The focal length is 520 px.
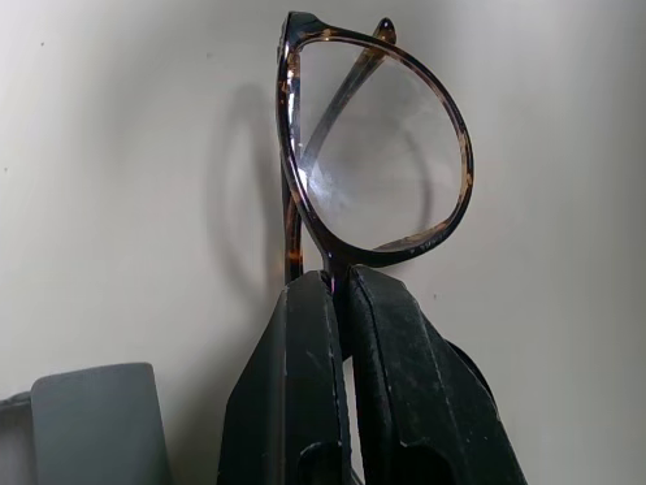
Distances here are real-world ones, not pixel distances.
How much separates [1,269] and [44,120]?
41 mm

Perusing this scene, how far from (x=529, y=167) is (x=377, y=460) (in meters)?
0.084

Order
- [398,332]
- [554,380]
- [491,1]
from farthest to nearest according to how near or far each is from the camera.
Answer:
[491,1] → [554,380] → [398,332]

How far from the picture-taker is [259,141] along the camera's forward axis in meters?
0.126

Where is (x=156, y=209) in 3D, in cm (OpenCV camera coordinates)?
(-4.0, -0.8, 12.3)

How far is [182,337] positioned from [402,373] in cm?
6.3

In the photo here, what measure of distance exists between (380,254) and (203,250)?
4.1cm

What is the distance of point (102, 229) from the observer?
0.122 metres

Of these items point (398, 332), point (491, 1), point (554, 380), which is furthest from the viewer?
point (491, 1)

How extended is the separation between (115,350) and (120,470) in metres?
0.031

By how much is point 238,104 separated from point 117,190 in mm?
37

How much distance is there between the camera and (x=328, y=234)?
109 mm

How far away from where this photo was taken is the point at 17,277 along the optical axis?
119mm

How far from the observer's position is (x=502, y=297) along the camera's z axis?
0.114 metres

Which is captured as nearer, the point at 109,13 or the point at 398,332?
the point at 398,332

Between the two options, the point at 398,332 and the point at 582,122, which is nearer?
the point at 398,332

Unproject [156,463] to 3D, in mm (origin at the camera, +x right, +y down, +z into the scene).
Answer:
(-32, 42, 96)

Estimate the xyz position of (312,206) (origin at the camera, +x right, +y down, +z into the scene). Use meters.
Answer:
(-0.002, -0.008, 0.116)

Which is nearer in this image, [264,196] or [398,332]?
[398,332]

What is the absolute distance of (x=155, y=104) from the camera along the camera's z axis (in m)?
0.131

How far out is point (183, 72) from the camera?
133 mm

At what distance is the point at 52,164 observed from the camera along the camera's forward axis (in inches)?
5.01

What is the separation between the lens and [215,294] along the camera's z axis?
117 millimetres
